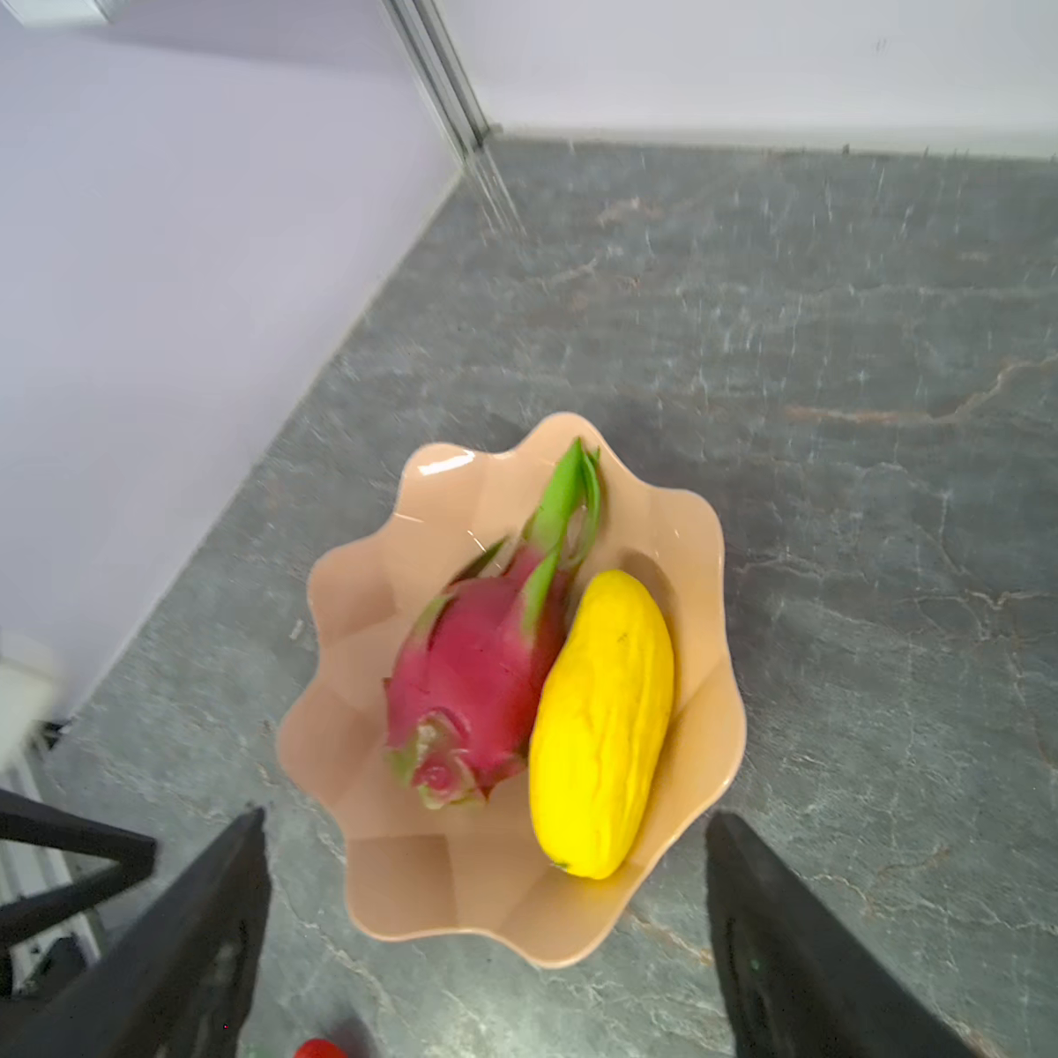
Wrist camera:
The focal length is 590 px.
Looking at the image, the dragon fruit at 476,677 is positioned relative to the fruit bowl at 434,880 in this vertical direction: up.
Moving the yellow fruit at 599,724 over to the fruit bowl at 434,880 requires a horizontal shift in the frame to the left.
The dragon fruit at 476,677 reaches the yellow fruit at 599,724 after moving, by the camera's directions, 51 mm to the right, 11 mm down and 28 mm back.
